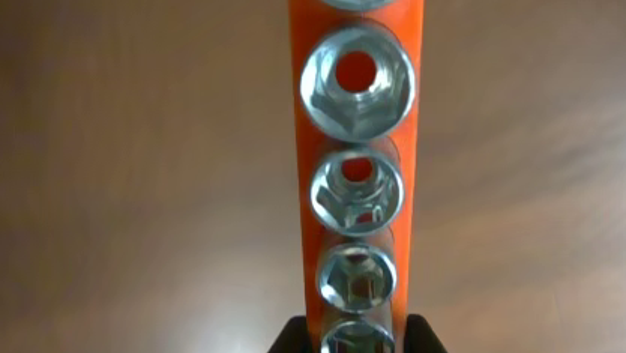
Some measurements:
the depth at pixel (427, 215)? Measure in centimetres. 23.4 centimetres.
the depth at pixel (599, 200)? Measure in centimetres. 22.1 centimetres.
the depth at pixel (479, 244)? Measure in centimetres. 23.6 centimetres.
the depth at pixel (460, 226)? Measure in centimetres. 23.4 centimetres.
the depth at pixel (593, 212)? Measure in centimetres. 22.3 centimetres.
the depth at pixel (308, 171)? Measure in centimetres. 7.4 centimetres.
